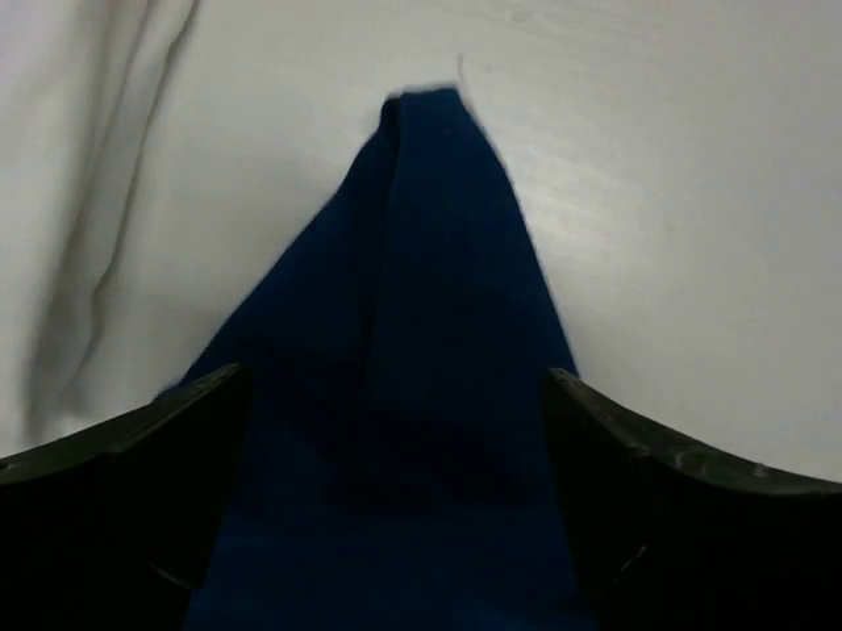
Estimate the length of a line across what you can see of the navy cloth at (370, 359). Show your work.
Physical size ≈ 12.9 cm
Endpoints: (199, 359), (571, 359)
Apparent size = 571 − 199 = 372 px
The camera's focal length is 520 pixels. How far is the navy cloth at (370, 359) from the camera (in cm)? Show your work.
Depth = focal length × physical size ÷ apparent size = 520 × 12.9 ÷ 372 = 18.0 cm
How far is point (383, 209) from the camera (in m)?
0.17
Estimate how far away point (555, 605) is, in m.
0.18
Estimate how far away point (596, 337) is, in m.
0.18
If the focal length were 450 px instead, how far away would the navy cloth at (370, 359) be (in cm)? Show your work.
Depth = focal length × physical size ÷ apparent size = 450 × 12.9 ÷ 372 = 15.6 cm
